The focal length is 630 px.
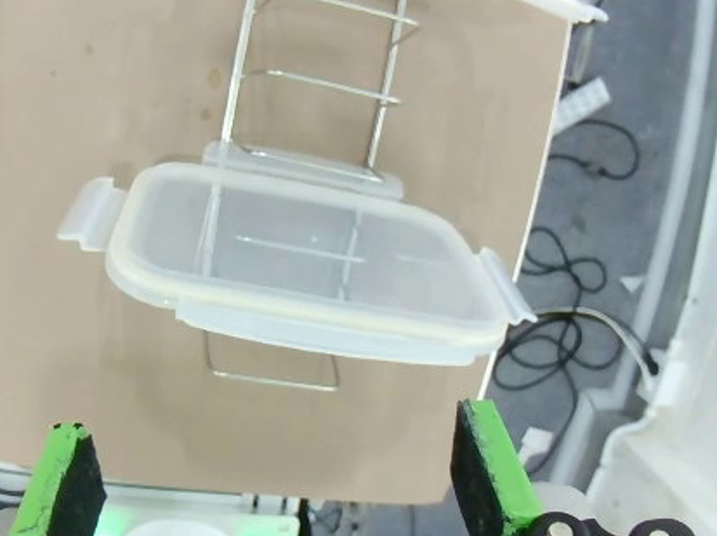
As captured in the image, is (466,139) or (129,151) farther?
(466,139)

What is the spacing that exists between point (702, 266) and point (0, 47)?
1.591 metres

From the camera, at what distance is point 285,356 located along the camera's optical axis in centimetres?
41.3

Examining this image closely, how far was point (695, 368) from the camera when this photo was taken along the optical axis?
1.447m

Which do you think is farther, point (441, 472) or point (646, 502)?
point (646, 502)

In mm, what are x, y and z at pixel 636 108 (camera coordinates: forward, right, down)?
(1479, 716, -408)

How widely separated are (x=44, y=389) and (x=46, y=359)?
21mm

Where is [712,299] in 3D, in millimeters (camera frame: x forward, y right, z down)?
(1414, 892, 71)

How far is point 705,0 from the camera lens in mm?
1459

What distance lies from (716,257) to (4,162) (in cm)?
155.2

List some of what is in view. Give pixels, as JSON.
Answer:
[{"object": "translucent lids", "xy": [299, 266]}, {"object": "wire rack", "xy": [325, 89]}]

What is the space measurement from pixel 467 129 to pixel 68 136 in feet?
0.842

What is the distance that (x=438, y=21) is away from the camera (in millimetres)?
393

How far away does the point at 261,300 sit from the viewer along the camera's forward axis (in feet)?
0.832

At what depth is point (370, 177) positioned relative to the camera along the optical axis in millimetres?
399

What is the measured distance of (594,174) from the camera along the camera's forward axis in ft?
4.925

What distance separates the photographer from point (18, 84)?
1.092 ft

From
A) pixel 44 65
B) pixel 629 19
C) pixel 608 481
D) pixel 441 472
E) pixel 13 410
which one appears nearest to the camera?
pixel 44 65
